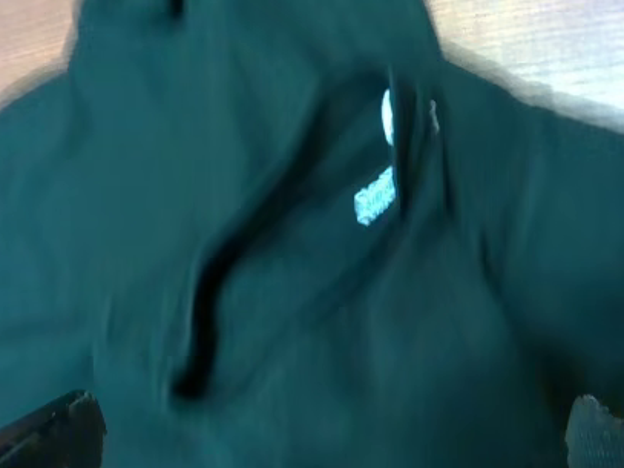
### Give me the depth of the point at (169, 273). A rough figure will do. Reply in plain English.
The depth is 0.25 meters.

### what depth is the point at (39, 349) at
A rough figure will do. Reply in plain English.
Maybe 0.28 meters.

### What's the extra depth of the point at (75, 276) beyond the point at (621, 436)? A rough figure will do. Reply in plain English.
That's about 0.20 meters.

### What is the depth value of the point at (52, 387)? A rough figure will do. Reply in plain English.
Its depth is about 0.27 meters.

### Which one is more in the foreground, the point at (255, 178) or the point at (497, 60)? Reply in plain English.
The nearer one is the point at (497, 60).

